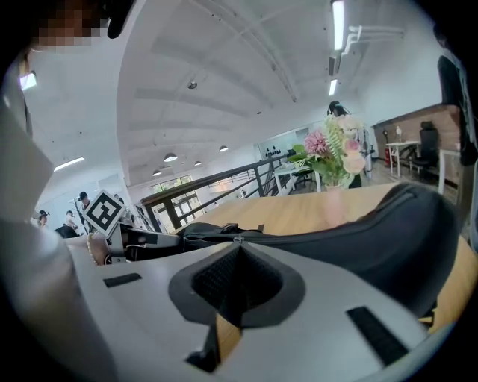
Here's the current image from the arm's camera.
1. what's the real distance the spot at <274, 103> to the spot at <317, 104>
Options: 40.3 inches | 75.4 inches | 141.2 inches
75.4 inches
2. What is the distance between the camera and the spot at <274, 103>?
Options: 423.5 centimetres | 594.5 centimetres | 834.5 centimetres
423.5 centimetres
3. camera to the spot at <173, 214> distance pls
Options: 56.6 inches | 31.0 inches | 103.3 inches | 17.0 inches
31.0 inches
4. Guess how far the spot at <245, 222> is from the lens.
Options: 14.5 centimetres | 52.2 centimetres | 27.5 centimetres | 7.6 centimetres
52.2 centimetres
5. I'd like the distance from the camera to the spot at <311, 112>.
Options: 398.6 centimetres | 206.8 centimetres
398.6 centimetres
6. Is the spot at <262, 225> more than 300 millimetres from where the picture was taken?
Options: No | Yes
Yes
